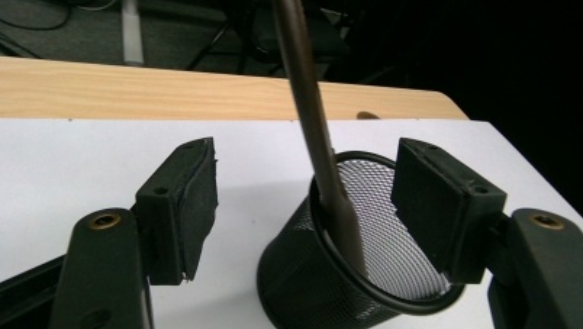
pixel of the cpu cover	no cpu cover in view
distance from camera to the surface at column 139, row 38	129 cm
